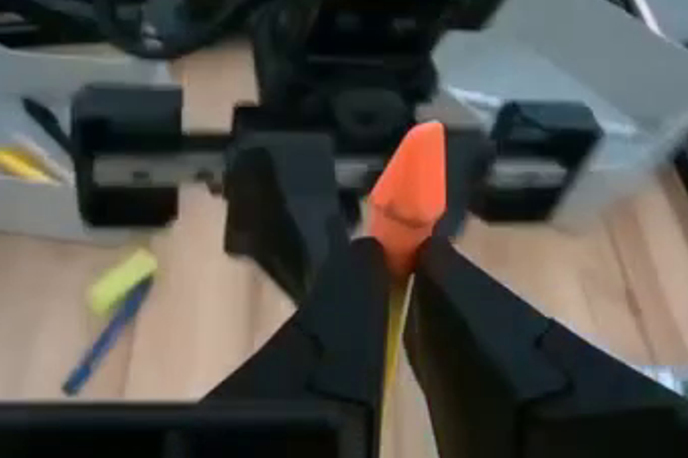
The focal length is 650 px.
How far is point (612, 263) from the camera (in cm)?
44.2
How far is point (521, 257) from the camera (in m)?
0.449
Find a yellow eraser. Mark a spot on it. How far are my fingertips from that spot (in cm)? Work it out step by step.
Where the fingertips would meet: at (411, 264), depth ≈ 10.9 cm
Yellow eraser: at (120, 279), depth ≈ 44.7 cm
Forward = object depth - fingertip depth = 44.7 - 10.9 = 33.8 cm
Right of the fingertips ≈ -16.7 cm
Down from the fingertips ≈ 6.8 cm
Straight-line distance = √(forward² + right² + down²) = √(33.8² + (-16.7)² + 6.8²) = 38.3 cm
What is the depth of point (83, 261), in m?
0.464
